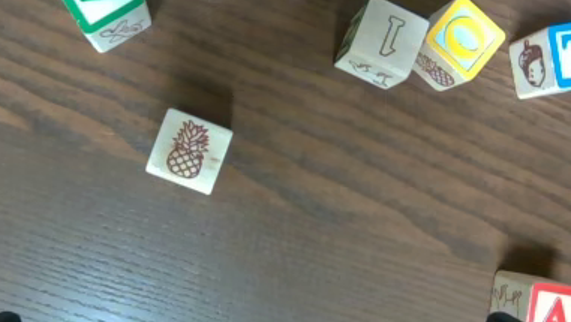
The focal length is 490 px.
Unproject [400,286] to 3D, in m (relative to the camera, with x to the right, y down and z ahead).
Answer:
(0.058, 0.064, 0.253)

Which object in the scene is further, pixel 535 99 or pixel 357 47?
pixel 535 99

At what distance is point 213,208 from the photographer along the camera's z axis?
238 millimetres

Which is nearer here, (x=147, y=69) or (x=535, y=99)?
(x=147, y=69)

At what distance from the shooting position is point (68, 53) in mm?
229

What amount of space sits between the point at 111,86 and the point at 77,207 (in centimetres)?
6.1

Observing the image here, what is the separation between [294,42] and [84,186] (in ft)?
0.413

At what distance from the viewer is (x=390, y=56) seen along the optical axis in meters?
0.224

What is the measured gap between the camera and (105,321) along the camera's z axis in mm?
227

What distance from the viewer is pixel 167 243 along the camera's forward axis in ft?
0.766

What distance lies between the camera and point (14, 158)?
0.223 metres

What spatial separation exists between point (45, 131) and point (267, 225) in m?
0.117

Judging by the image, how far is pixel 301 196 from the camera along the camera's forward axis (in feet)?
0.806

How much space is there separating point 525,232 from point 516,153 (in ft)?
0.138

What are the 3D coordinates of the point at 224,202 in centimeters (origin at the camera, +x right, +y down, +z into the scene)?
(-3.1, 2.1, 23.9)

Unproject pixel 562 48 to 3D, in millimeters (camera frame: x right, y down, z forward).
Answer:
(130, -53, 239)

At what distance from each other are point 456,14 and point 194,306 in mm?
185

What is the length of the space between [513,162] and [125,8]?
0.209 meters

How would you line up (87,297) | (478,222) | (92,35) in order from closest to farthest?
(92,35) → (87,297) → (478,222)

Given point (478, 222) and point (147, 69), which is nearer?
point (147, 69)

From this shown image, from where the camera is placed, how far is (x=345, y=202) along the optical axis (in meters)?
0.249

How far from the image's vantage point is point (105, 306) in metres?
0.227

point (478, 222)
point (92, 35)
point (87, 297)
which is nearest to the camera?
point (92, 35)
